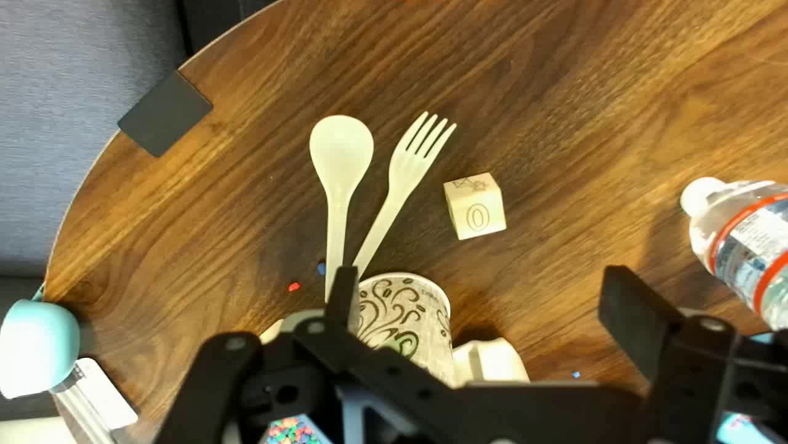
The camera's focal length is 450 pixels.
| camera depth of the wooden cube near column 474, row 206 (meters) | 0.27 |
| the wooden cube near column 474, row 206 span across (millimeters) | 33 |
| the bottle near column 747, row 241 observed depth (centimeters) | 23 |
